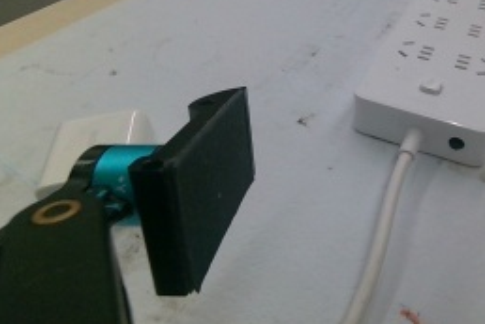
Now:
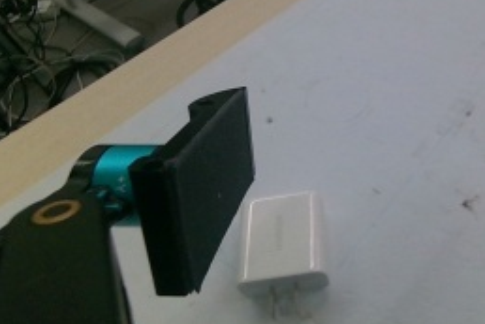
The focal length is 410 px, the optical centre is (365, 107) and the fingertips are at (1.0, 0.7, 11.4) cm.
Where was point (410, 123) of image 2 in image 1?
[257, 65]
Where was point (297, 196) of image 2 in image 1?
[119, 115]
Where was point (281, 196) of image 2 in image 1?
[101, 116]
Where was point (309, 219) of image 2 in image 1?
[127, 132]
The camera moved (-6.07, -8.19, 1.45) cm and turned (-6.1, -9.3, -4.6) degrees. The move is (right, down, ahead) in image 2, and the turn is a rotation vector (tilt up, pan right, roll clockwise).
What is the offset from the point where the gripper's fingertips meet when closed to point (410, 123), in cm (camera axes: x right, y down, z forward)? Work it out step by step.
Match in image 1: (257, 65)
Lens distortion: small
Without the rotation = (257, 65) rotated by (6.1, 9.3, 4.6) degrees = (330, 16)
Parallax in y = 16 - 123 = -107 px
Pixels from centre = 16 - 107 = -91 px
Depth = (focal length * move down - pixels from centre * move ahead) / parallax = (410 * (-8.19) - (-91) * 1.45) / (-107) = (-3357.9 - (-131.95)) / (-107) = -3225.95 / (-107) = 30.1 cm
Right of the camera = (x - centre x) * depth / focal length = (410 - 365) * 30.1 / 410 = 3.3 cm
Down from the camera = (y - centre y) * depth / focal length = (123 - 107) * 30.1 / 410 = 1.2 cm
Offset = (right, down, depth) - fingertips = (3.3, 1.2, 30.1) - (1.0, 0.7, 11.4) = (2.3, 0.5, 18.7) cm
Is that point where the fingertips would close? no
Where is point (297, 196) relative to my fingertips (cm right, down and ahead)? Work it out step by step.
Match in image 1: (119, 115)
Lens distortion: small
Without the rotation = (119, 115) rotated by (6.1, 9.3, 4.6) degrees = (203, 56)
Parallax in y = 56 - 196 = -140 px
Pixels from centre = 56 - 107 = -51 px
Depth = (focal length * move down - pixels from centre * move ahead) / parallax = (410 * (-8.19) - (-51) * 1.45) / (-140) = (-3357.9 - (-73.95)) / (-140) = -3283.95 / (-140) = 23.5 cm
Right of the camera = (x - centre x) * depth / focal length = (297 - 365) * 23.5 / 410 = -3.9 cm
Down from the camera = (y - centre y) * depth / focal length = (196 - 107) * 23.5 / 410 = 5.1 cm
Offset = (right, down, depth) - fingertips = (-3.9, 5.1, 23.5) - (1.0, 0.7, 11.4) = (-4.9, 4.4, 12.1) cm
Is that point where the fingertips would close? no
